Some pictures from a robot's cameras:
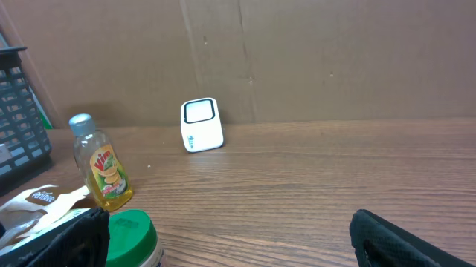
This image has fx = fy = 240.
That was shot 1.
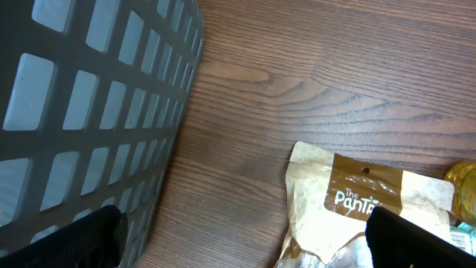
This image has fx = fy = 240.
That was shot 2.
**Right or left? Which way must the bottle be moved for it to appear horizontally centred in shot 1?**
right

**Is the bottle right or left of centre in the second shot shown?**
right

